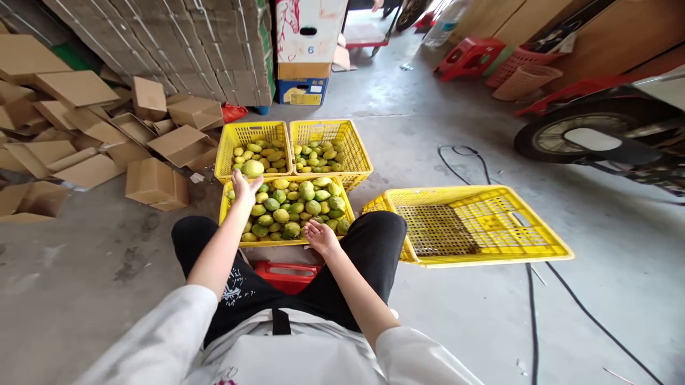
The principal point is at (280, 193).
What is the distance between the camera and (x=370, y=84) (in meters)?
1.49

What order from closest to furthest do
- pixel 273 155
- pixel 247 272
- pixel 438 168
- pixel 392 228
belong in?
1. pixel 392 228
2. pixel 247 272
3. pixel 273 155
4. pixel 438 168

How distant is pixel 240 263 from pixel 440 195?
88.7 cm

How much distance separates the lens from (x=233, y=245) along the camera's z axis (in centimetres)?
34.0

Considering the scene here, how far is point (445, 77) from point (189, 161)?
7.852ft

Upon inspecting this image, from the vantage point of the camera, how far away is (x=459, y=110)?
4.446ft

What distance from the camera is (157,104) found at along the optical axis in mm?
932

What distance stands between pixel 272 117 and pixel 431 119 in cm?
124.2

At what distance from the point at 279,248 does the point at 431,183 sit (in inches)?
39.12

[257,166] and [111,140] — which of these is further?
[111,140]

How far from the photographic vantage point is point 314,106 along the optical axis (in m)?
1.34

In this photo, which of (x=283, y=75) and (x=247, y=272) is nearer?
(x=247, y=272)

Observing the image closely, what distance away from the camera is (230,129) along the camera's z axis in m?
0.94

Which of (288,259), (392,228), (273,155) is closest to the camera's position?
(392,228)

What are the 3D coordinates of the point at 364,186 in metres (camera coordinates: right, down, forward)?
(0.473, -0.049, 0.934)

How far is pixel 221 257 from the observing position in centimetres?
31.6

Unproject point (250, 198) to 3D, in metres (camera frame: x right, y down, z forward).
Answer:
(-0.073, 0.017, 0.402)

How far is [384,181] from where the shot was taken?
96.2 centimetres

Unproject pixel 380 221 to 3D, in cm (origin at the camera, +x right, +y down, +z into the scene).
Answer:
(23.5, 8.8, 39.2)

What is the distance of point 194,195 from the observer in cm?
97.2

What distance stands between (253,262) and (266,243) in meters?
0.33

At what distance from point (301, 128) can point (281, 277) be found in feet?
3.20
